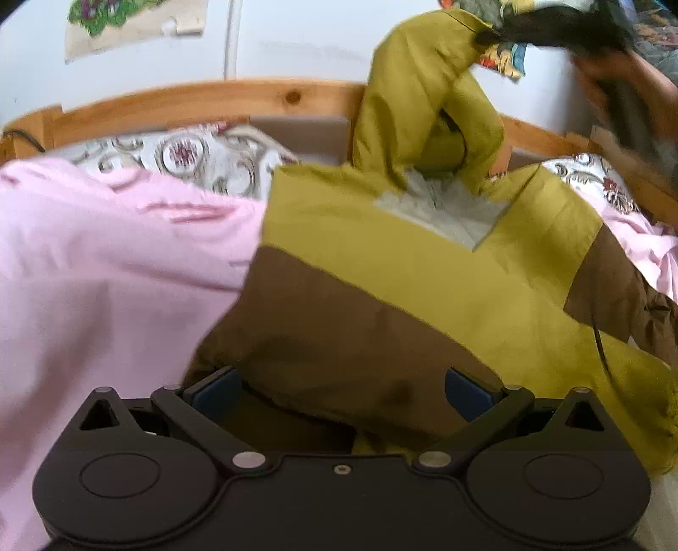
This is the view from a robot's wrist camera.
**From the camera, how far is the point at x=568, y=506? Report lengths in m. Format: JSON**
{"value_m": 0.036}

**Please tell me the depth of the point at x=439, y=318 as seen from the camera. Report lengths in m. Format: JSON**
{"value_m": 0.236}

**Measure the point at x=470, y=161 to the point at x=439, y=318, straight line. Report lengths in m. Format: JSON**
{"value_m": 0.273}

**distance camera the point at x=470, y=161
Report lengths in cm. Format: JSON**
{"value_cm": 38.8}

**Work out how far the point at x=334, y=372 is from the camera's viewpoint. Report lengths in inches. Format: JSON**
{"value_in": 7.8}

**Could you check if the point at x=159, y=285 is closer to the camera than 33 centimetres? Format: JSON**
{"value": true}

